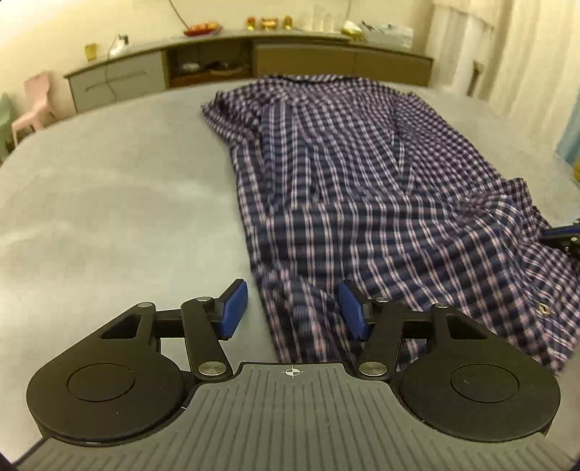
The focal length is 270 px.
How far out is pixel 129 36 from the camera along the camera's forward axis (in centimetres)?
118.7

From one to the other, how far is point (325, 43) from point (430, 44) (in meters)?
0.829

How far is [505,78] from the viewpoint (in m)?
1.178

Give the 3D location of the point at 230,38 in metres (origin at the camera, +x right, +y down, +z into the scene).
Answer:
(-0.345, -1.126, 1.251)

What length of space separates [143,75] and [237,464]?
1693mm

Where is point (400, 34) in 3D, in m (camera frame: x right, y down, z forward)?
(0.794, -1.457, 1.473)

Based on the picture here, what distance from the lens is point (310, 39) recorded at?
1.312m

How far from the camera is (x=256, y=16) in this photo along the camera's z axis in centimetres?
133.5

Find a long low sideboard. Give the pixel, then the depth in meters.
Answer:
[253,57], 1.275 meters

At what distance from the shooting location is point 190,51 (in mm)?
1331

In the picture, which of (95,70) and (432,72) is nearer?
(95,70)

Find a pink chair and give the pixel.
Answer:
[35, 104]

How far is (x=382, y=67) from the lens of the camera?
1.440 m

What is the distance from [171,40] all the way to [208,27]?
24.0 centimetres

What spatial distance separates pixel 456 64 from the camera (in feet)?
4.391

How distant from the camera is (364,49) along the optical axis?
136.4 centimetres

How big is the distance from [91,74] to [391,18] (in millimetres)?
2036
